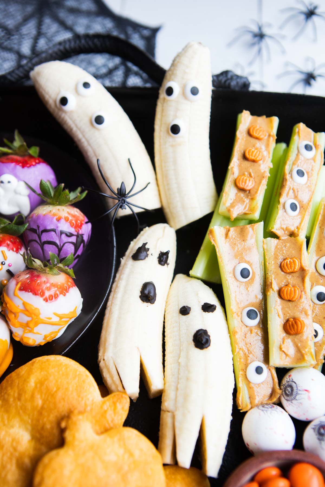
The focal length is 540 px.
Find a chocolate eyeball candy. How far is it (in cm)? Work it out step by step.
Position in the image: (268, 429)
Opposite edges: (242, 425), (295, 433)
Size in the image = sqrt((295 - 242)^2 + (433 - 425)^2) = 54 px
Physical size: about 2.6 cm
Depth = focal length * physical size / size in the image = 540 * 2.6 / 54 = 26.0 cm
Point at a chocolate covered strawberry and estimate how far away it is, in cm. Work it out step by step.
Position in the image: (57, 224)
Opposite edges: (48, 260), (62, 184)
Size in the image = sqrt((62 - 48)^2 + (260 - 184)^2) = 77 px
Physical size: about 4.1 cm
Depth = focal length * physical size / size in the image = 540 * 4.1 / 77 = 28.8 cm
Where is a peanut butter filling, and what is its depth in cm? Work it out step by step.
Position in the image: (243, 299)
Opposite edges: (236, 226), (257, 404)
Size in the image = sqrt((257 - 236)^2 + (404 - 226)^2) = 179 px
Physical size: about 9.5 cm
Depth = focal length * physical size / size in the image = 540 * 9.5 / 179 = 28.7 cm
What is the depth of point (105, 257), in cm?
30.2
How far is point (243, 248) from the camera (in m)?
0.288
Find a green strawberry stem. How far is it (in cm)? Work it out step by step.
Position in the image: (58, 194)
Opposite edges: (25, 183), (83, 198)
Size in the image = sqrt((83 - 25)^2 + (198 - 183)^2) = 60 px
Physical size: about 3.1 cm
Depth = focal length * physical size / size in the image = 540 * 3.1 / 60 = 27.9 cm
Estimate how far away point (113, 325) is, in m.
0.281
